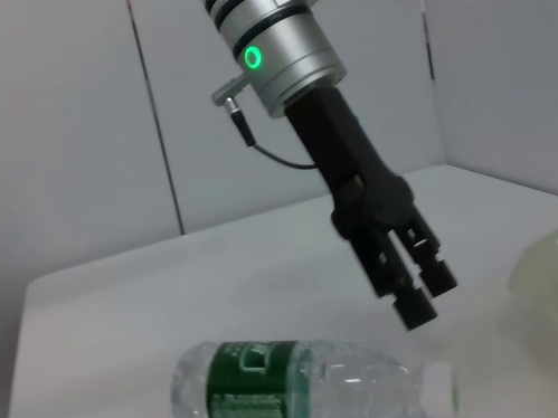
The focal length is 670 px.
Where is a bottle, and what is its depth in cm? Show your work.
Pixel: (321, 380)
Opposite edges: (173, 380), (453, 380)
Apparent size = 453 − 173 = 280 px
True size ≈ 18.2 cm
Distance = focal length × true size / apparent size = 670 × 18.2 / 280 = 43.5 cm
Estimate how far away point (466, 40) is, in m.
0.878
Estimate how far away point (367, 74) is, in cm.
95.5
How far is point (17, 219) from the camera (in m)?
0.846
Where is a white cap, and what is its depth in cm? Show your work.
Pixel: (441, 392)
Opposite edges: (422, 391), (457, 391)
Apparent size = 457 − 422 = 35 px
True size ≈ 2.0 cm
Distance = focal length × true size / apparent size = 670 × 2.0 / 35 = 38.3 cm
